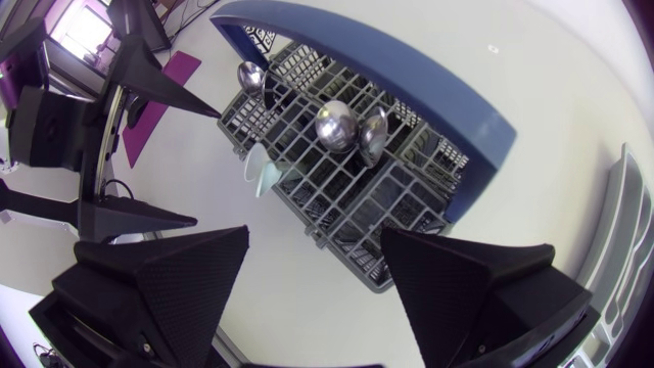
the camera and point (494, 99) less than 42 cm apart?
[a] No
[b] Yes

[b]

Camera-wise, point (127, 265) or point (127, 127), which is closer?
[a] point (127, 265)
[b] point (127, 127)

[a]

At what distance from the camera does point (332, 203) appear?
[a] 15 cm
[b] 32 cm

[a]

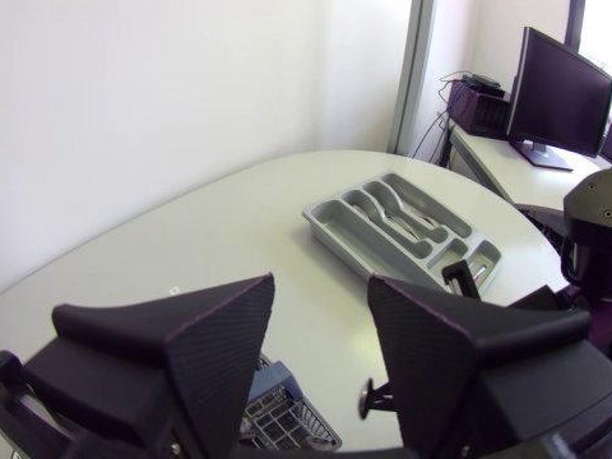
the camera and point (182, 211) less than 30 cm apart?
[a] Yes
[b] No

[b]

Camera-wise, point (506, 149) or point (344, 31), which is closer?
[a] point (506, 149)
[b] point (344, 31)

[b]

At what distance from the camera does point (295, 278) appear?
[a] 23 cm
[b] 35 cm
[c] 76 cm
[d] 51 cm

[d]

